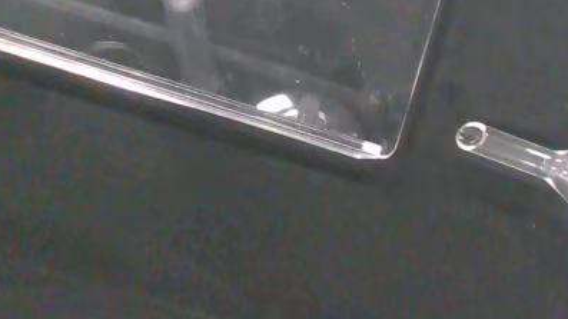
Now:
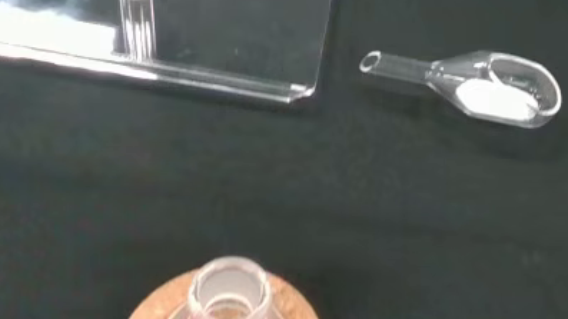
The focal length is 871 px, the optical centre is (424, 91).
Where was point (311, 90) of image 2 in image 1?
[388, 154]
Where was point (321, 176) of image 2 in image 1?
[376, 293]
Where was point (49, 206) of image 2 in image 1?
[18, 298]
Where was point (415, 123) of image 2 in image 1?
[519, 224]
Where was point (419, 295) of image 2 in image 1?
out of view
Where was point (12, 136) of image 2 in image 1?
out of view
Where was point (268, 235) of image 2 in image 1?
out of view
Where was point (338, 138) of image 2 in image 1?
[410, 234]
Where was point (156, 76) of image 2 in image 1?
[184, 109]
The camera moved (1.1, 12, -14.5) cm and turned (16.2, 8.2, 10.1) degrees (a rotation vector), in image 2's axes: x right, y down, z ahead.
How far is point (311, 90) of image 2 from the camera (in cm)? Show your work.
In image 1: (388, 154)
Lens distortion: small
Without the rotation = (388, 154) rotated by (-16.2, -8.2, -10.1) degrees = (290, 434)
Disparity in y = 434 - 90 = 344 px
Pixels from centre = 434 - 91 = 343 px
Depth = (focal length · move down - pixels from centre · move ahead) / disparity = (871 · 12 - 343 · (-14.5)) / 344 = (10452 - (-4973.5)) / 344 = 15425.5 / 344 = 44.8 cm
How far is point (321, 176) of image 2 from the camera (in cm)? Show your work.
In image 1: (376, 293)
Lens distortion: small
Without the rotation = (376, 293) rotated by (-16.2, -8.2, -10.1) degrees = (301, 602)
Disparity in y = 602 - 176 = 426 px
Pixels from centre = 602 - 91 = 511 px
Depth = (focal length · move down - pixels from centre · move ahead) / disparity = (871 · 12 - 511 · (-14.5)) / 426 = (10452 - (-7409.5)) / 426 = 17861.5 / 426 = 41.9 cm
